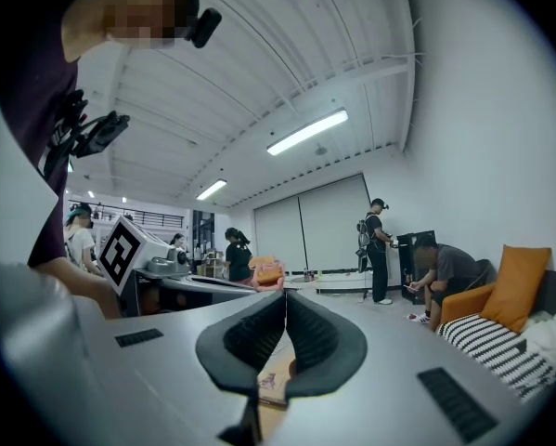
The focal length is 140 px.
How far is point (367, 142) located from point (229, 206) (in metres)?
5.298

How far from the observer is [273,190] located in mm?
4574

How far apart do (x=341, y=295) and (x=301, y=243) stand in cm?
177.2

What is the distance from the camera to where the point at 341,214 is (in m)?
3.409

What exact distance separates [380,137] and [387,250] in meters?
2.452

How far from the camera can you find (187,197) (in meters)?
4.335

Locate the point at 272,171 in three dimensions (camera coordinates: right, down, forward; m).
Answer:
(-0.153, -1.348, 3.552)

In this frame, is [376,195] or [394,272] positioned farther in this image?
[376,195]

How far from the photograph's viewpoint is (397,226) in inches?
95.31

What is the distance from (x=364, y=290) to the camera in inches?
103.92

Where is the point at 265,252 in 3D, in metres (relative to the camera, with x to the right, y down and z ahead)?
(-0.457, 1.024, 4.851)

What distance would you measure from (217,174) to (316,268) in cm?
358.9

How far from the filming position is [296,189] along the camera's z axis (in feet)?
13.339

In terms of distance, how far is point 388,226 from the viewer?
2.561m

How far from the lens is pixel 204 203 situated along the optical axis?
193.84 inches

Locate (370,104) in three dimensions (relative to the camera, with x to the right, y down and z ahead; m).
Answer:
(1.429, -1.873, 1.541)

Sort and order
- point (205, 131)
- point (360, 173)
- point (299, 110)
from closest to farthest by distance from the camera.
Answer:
point (299, 110), point (205, 131), point (360, 173)

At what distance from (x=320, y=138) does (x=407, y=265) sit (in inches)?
113.64

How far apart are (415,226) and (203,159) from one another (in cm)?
472.3

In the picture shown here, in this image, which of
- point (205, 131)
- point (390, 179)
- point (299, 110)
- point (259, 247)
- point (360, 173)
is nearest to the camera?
point (299, 110)

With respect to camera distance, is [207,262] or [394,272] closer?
[394,272]

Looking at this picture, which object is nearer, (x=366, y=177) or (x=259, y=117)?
(x=259, y=117)

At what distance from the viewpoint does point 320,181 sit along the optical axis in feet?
11.898
